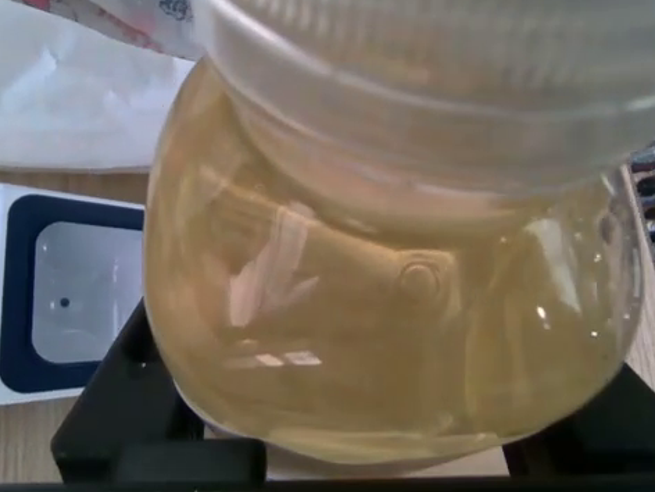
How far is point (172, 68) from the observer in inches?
8.96

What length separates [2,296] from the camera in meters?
0.186

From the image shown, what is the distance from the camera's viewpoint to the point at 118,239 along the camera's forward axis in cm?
23.0

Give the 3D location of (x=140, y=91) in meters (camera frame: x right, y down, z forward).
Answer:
(-0.094, -0.078, 0.218)

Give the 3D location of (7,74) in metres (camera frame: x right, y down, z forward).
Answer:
(-0.129, -0.069, 0.170)

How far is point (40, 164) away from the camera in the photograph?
211 millimetres

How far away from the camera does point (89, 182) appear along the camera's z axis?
25.1 centimetres

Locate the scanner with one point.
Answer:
[35, 323]

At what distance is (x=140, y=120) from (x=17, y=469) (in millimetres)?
193

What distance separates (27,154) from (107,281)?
71 millimetres

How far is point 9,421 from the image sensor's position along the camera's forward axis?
218mm

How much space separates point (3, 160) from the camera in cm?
19.3

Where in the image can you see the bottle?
[410, 274]

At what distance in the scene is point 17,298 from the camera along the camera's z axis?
0.191 m

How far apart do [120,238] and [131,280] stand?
0.023 meters
